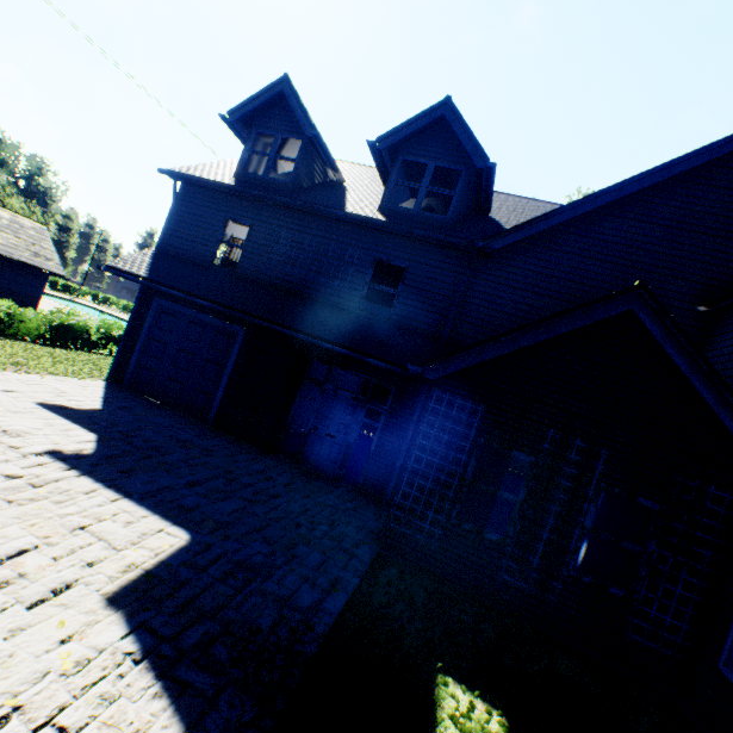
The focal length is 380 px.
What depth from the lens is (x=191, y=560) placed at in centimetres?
488

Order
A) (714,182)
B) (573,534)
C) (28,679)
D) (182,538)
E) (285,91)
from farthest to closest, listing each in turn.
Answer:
(285,91), (714,182), (573,534), (182,538), (28,679)

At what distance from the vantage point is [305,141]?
11.6m

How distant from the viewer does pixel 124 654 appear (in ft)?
11.4

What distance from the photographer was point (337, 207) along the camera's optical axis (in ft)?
35.1

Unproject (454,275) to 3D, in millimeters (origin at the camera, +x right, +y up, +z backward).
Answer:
(2274, 2332, -9800)

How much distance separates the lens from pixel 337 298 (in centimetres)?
1056

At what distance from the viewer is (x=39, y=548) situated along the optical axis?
432 centimetres

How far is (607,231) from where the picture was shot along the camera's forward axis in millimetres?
8981

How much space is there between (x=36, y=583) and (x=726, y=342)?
11.4m

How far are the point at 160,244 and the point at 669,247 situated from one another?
14004 mm

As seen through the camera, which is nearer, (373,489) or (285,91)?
(373,489)

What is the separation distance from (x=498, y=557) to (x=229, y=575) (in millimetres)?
4412

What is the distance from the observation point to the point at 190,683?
3392mm

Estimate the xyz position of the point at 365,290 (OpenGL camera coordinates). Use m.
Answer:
(-0.03, 2.08, -10.43)

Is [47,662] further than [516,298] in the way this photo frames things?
No

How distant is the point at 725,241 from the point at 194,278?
1313 cm

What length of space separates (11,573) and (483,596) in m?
6.47

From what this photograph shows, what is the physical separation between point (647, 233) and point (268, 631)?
1069 cm

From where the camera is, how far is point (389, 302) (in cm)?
1906

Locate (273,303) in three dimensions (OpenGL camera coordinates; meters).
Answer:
(-2.50, 1.70, -10.30)

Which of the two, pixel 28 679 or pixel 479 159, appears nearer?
pixel 28 679

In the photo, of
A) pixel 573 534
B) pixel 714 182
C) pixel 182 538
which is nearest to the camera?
pixel 182 538
